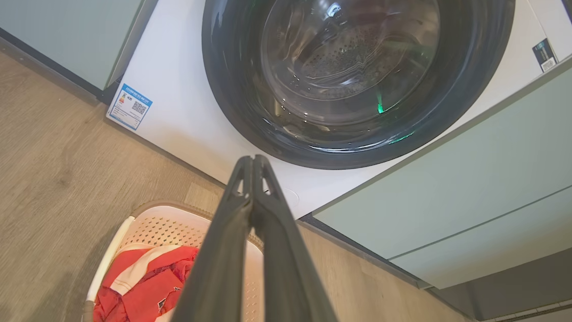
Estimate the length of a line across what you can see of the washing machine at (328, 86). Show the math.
True span ≈ 80.2 cm
Edges: (120, 86), (525, 86)
Span in pixels = 525 - 120 = 405 px
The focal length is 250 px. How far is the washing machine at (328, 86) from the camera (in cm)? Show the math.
Depth = focal length × true span / span in pixels = 250 × 80.2 / 405 = 49.5 cm
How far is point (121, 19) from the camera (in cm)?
44.2
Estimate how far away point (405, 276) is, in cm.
103.6
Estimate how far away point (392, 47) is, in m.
0.440
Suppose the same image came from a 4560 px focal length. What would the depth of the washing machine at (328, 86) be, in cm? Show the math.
Depth = focal length × true span / span in pixels = 4560 × 80.2 / 405 = 903.0 cm
